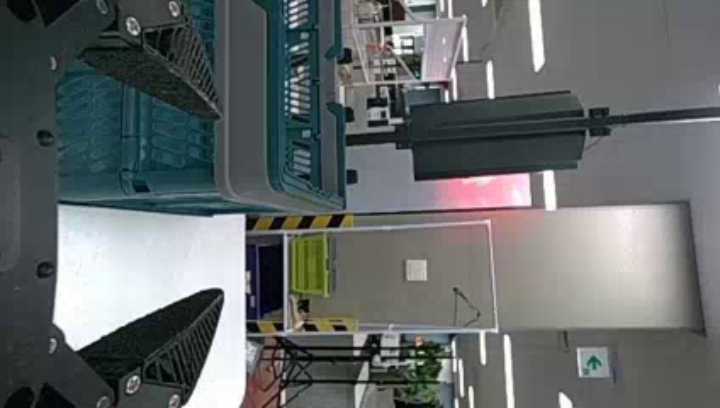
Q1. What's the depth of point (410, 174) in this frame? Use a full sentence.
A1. The depth of point (410, 174) is 2.41 m.

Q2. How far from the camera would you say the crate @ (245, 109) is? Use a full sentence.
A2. The crate @ (245, 109) appears at a camera distance of 0.30 m.

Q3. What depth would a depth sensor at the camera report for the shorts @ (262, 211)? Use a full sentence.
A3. I don't see the shorts anywhere in the frame.

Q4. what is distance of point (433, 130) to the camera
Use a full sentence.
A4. Along the camera's viewing axis, point (433, 130) is 1.54 m out.

